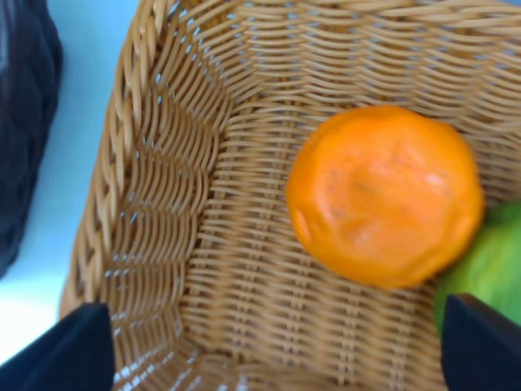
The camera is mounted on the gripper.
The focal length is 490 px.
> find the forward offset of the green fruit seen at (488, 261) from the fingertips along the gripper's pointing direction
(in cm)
5.7 cm
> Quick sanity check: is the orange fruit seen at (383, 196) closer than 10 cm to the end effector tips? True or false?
True
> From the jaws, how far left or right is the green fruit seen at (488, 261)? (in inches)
Right 3.1 in
